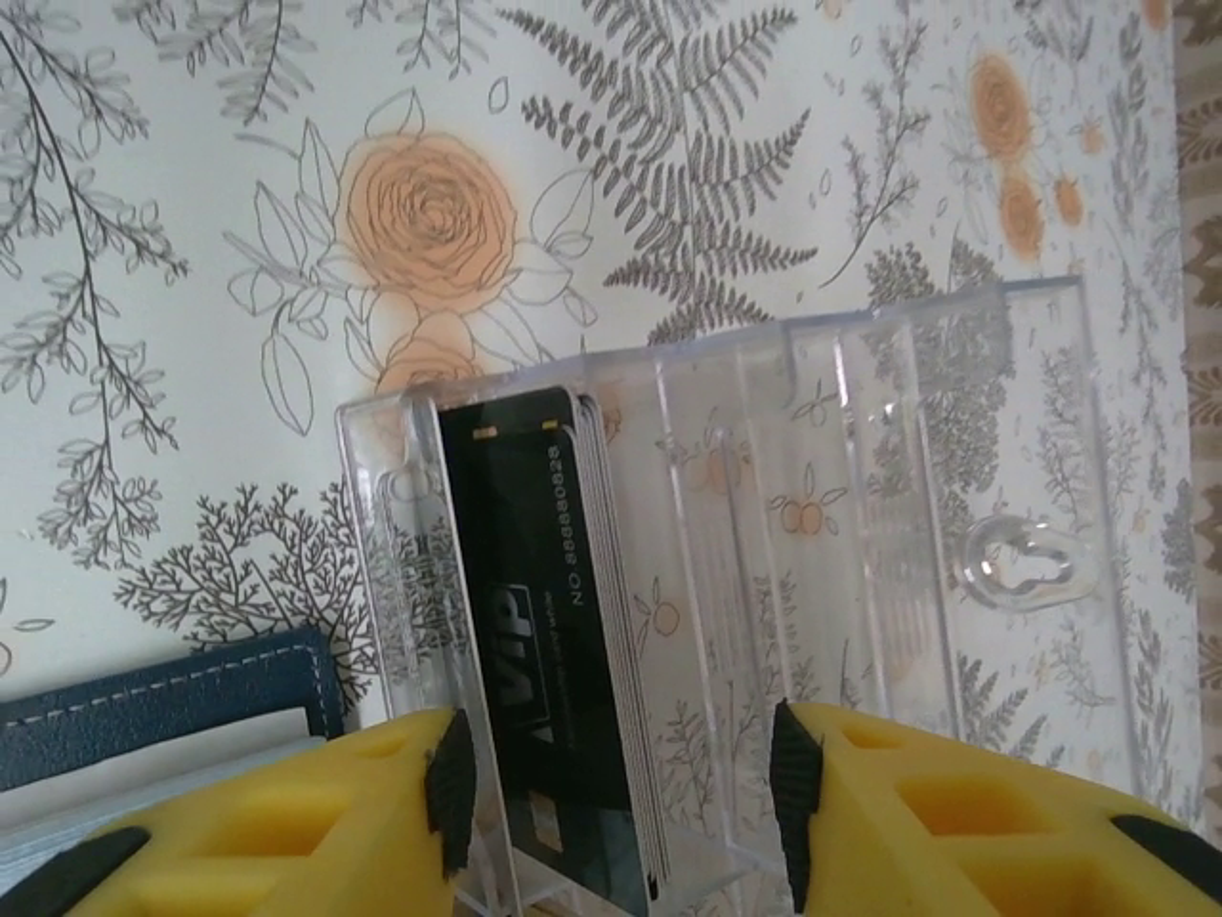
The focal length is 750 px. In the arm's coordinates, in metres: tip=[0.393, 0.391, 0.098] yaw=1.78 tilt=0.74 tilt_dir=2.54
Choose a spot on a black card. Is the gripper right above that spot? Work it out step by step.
Black card: pixel (510, 463)
Going straight down, the gripper lands at: (436, 651)
Error right in the image ≈ 0.005 m
Error up in the image ≈ 0.037 m
Image right, in the arm's axes = (cos(yaw), sin(yaw)) = (cos(1.78), sin(1.78)) = (-0.208, 0.978)
Image up, in the arm's axes = (-sin(yaw), cos(yaw)) = (-0.978, -0.208)
Move = error right × image right + error up × image up = 0.005 × (-0.208, 0.978) + 0.037 × (-0.978, -0.208) = (-0.037, -0.003) m
New position = tip + move = (0.393, 0.391) + (-0.037, -0.003) = (0.356, 0.388) m
Distance to move = √((-0.037)² + (-0.003)²) = 0.037 m
Lined up (within 0.02 m)? 0.037 ≥ 0.02, so no
